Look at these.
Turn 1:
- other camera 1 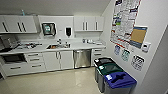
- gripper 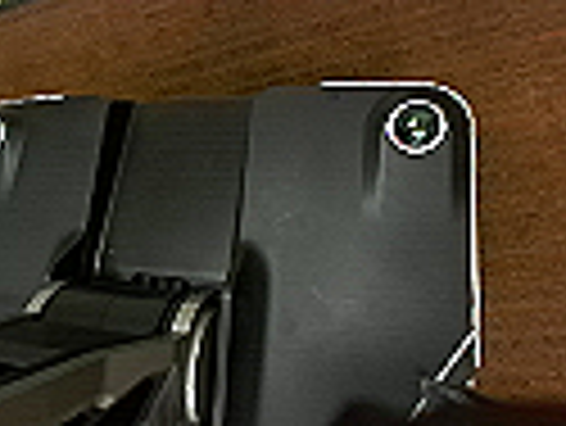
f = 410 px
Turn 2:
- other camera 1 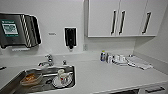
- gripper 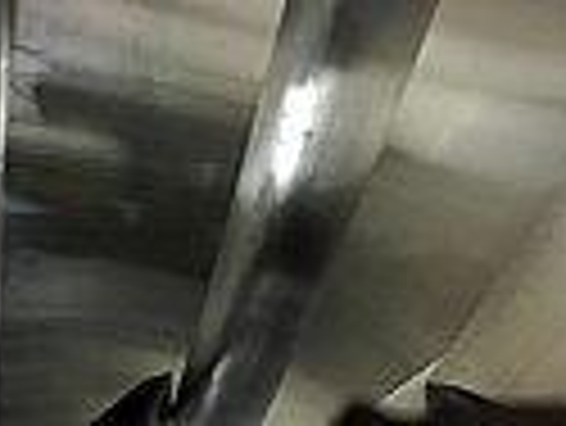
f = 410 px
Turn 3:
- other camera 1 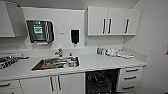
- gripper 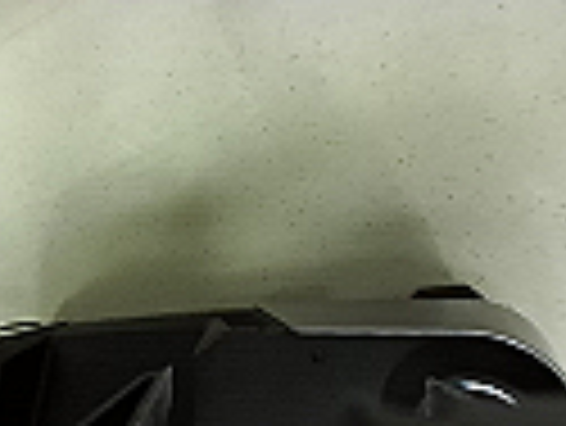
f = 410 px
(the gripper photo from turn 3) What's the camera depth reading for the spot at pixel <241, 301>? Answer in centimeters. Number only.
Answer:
57.8
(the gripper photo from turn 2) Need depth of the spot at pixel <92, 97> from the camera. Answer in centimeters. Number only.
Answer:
13.3
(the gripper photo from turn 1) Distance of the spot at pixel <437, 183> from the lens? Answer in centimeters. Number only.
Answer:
41.5
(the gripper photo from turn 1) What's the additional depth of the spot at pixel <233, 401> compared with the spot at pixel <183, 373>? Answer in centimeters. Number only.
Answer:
6.1
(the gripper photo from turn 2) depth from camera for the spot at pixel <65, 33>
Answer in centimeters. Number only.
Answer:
11.8
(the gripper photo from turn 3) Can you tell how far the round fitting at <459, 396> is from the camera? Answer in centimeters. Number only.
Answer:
10.0
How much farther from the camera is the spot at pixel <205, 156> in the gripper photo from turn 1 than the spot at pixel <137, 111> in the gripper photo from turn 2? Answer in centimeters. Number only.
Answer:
35.9
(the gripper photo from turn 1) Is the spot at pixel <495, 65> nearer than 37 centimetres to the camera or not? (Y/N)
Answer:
N
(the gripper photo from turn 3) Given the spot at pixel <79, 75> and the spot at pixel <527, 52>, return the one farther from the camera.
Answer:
spot at pixel <79, 75>
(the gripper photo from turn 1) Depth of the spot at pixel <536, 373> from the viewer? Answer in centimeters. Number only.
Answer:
61.3
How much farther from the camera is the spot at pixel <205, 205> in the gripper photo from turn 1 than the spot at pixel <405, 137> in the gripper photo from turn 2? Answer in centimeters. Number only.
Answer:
22.3
